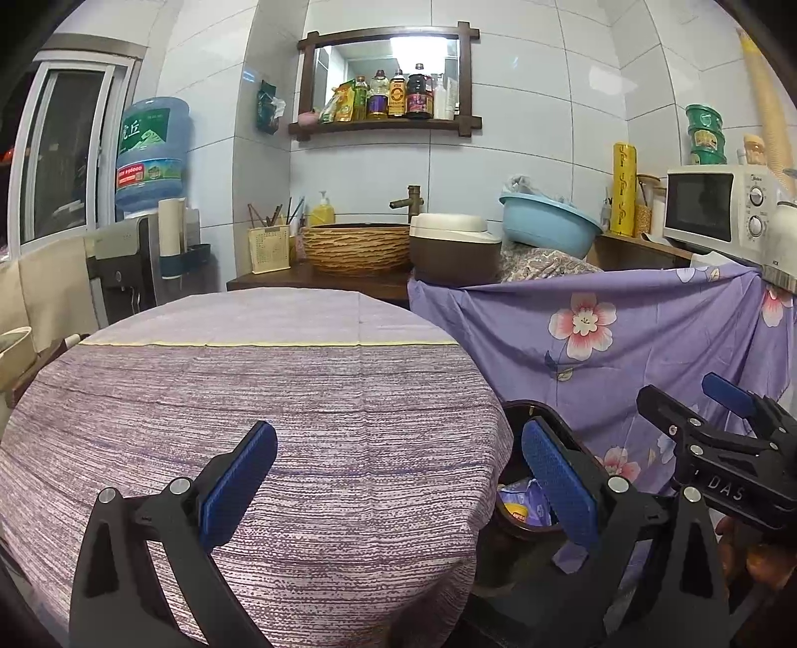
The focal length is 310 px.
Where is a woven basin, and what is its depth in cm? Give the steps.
Pixel: (369, 248)
Opposite edges: (356, 224), (356, 275)
Size in the image = 275 - 224 = 51 px
Real size ≈ 14.1 cm
Depth = focal length × real size / size in the image = 310 × 14.1 / 51 = 85.7 cm
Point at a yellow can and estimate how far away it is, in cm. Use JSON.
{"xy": [623, 196], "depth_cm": 79.5}
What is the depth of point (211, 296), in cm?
64.6
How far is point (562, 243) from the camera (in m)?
0.749
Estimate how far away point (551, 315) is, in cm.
65.8
